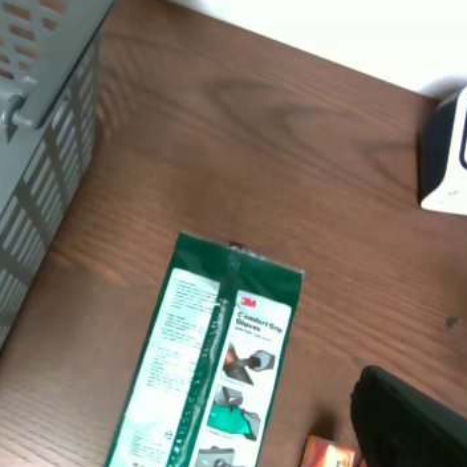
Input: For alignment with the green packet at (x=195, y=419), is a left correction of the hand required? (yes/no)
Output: no
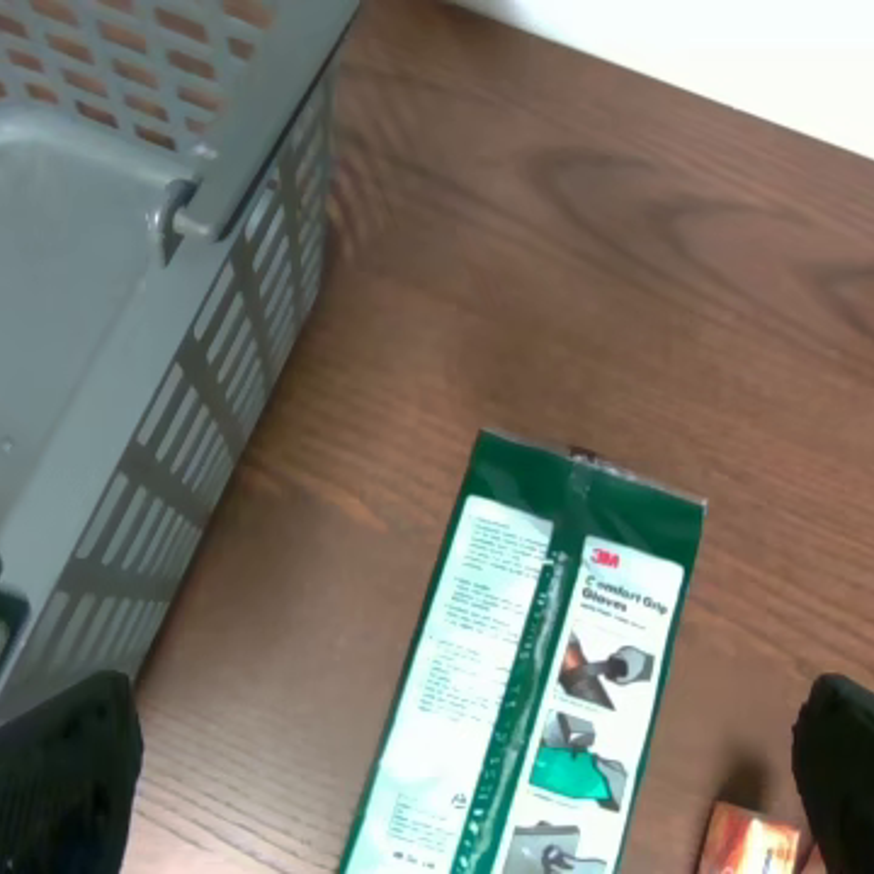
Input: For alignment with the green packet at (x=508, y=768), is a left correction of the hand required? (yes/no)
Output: no
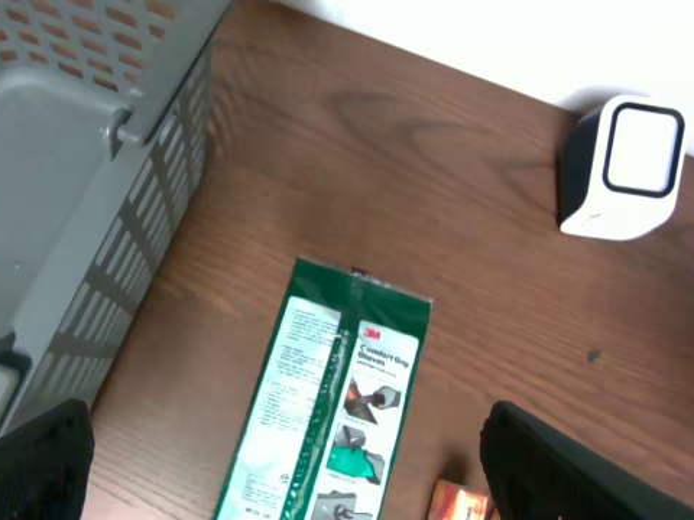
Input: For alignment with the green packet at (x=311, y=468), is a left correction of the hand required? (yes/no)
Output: no
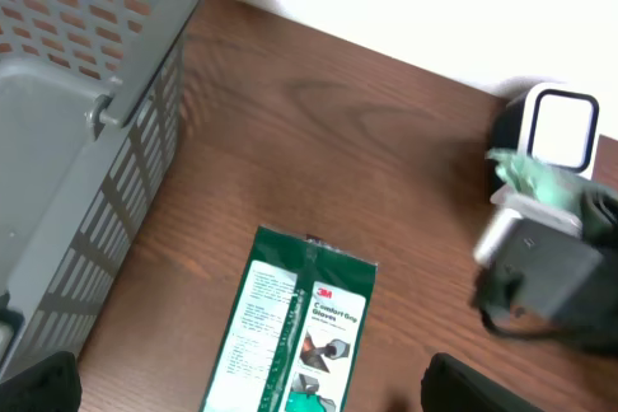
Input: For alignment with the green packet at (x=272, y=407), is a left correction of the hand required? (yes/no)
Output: no
